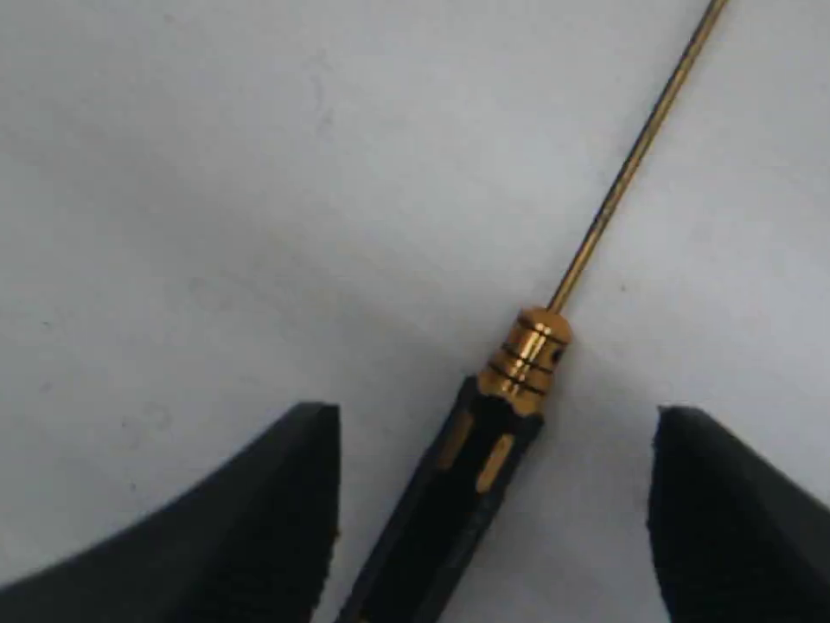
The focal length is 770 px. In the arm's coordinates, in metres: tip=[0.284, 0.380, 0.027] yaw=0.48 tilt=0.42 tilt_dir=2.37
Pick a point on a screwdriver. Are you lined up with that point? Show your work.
Screwdriver: at (452, 496)
Going straight down, the gripper lands at: (516, 429)
Offset right in the picture ≈ -0.013 m
Offset up in the picture ≈ -0.014 m
Picture right, in the arm's axes = (cos(yaw), sin(yaw)) = (cos(0.48), sin(0.48)) = (0.887, 0.462)
Picture up, in the arm's axes = (-sin(yaw), cos(yaw)) = (-0.462, 0.887)
Move = offset right × picture right + offset up × picture up = -0.013 × (0.887, 0.462) + (-0.014) × (-0.462, 0.887) = (-0.005, -0.018) m
New position = tip + move = (0.284, 0.380) + (-0.005, -0.018) = (0.279, 0.362) m
Distance to move = √((-0.005)² + (-0.018)²) = 0.019 m
Lined up (within 0.02 m)? 0.019 < 0.02, so yes
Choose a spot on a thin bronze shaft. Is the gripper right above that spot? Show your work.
Thin bronze shaft: at (622, 183)
Going straight down, the gripper lands at: (516, 429)
Offset right in the picture ≈ 0.020 m
Offset up in the picture ≈ 0.052 m
Picture right, in the arm's axes = (cos(yaw), sin(yaw)) = (cos(0.48), sin(0.48)) = (0.887, 0.462)
Picture up, in the arm's axes = (-sin(yaw), cos(yaw)) = (-0.462, 0.887)
Move = offset right × picture right + offset up × picture up = 0.020 × (0.887, 0.462) + 0.052 × (-0.462, 0.887) = (-0.006, 0.055) m
New position = tip + move = (0.284, 0.380) + (-0.006, 0.055) = (0.278, 0.435) m
Distance to move = √((-0.006)² + 0.055²) = 0.055 m
Lined up (within 0.02 m)? 0.055 ≥ 0.02, so no
